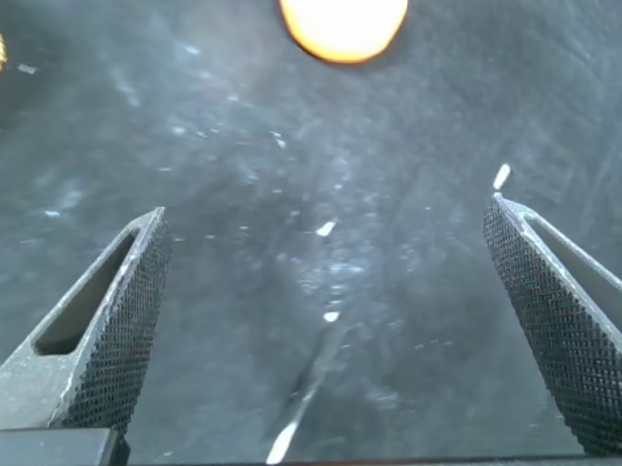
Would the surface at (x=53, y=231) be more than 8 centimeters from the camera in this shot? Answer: Yes
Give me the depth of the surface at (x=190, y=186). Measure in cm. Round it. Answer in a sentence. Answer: In this image, the depth of the surface at (x=190, y=186) is roughly 22 centimeters.
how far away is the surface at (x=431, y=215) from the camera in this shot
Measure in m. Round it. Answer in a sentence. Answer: In this image, the depth of the surface at (x=431, y=215) is roughly 0.26 meters.
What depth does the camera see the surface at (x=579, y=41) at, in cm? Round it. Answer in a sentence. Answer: The z-distance from the camera to the surface at (x=579, y=41) is 34 centimeters.
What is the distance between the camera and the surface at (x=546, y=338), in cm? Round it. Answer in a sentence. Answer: Looking through the camera, the surface at (x=546, y=338) is about 9 centimeters away.
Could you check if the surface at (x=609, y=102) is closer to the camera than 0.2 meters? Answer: No
